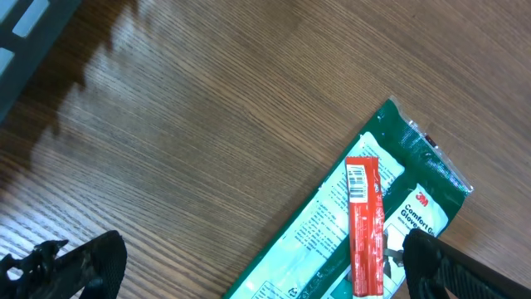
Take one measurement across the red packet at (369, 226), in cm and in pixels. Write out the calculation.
Real size ≈ 2.8 cm
Opposite edges: (350, 228), (383, 226)
Size in the image = √((383 − 350)² + (228 − 226)²) = 33 px
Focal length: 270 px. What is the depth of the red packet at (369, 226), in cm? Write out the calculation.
Depth = focal length × real size / size in the image = 270 × 2.8 / 33 = 22.9 cm
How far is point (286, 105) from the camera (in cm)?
23.8
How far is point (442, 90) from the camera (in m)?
0.271
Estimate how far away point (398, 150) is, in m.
0.255
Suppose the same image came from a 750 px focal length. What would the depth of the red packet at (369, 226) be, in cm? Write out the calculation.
Depth = focal length × real size / size in the image = 750 × 2.8 / 33 = 63.6 cm
